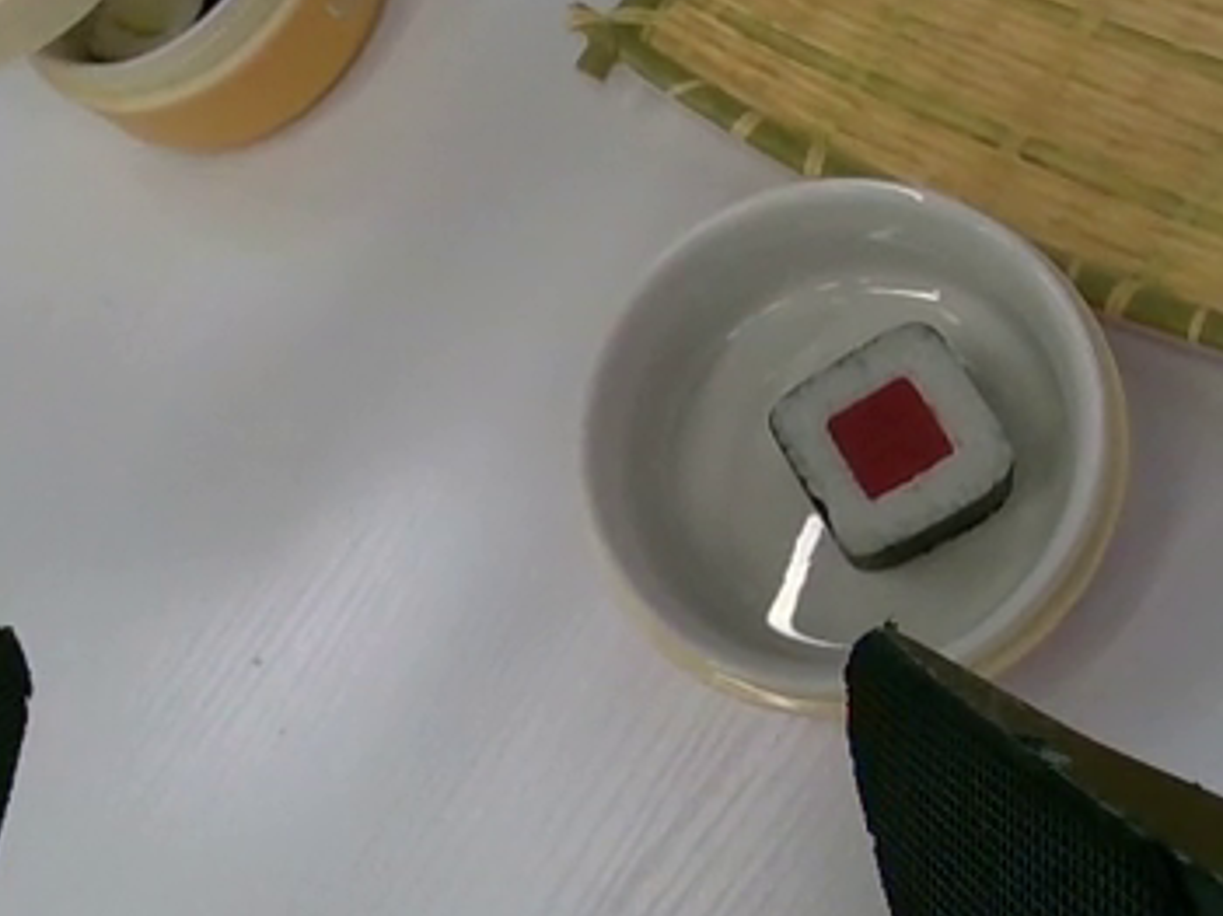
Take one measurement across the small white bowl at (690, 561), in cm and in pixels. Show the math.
True size ≈ 10.9 cm
Edge pixels: (588, 503), (1117, 374)
Apparent size = √((1117 − 588)² + (503 − 374)²) = 545 px
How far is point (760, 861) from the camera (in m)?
0.32
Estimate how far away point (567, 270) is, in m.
0.38
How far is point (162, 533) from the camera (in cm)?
41.2
